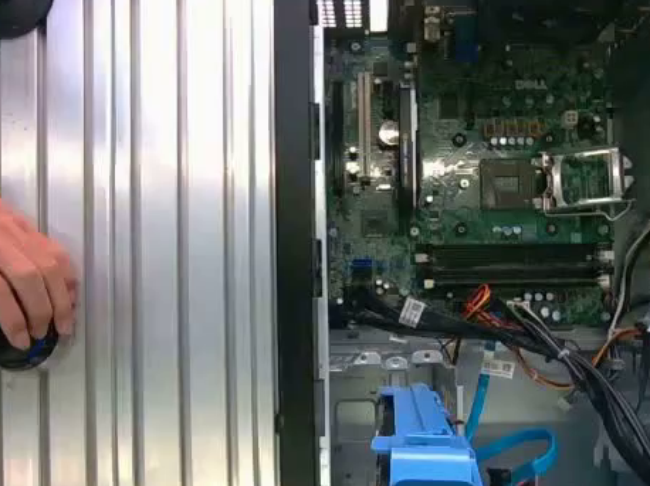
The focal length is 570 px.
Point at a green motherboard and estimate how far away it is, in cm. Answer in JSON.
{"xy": [501, 173], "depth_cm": 46.6}
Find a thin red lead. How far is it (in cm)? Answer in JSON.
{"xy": [476, 302], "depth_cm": 40.0}
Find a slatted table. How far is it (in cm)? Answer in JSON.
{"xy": [148, 316], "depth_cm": 47.8}
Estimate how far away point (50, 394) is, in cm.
47.5
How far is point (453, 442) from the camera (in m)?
0.133
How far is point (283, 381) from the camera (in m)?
0.303
